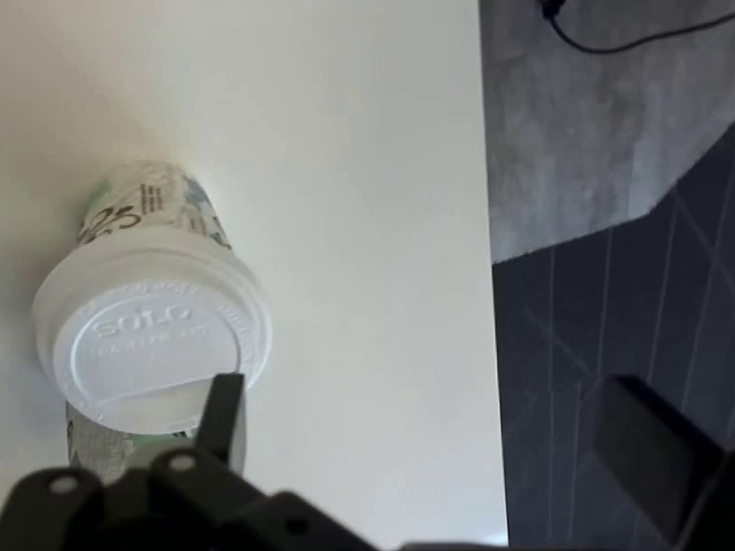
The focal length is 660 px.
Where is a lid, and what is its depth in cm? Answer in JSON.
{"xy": [149, 308], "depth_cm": 22.6}
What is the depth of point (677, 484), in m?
0.128
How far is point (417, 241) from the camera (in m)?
0.388
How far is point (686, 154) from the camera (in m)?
1.441
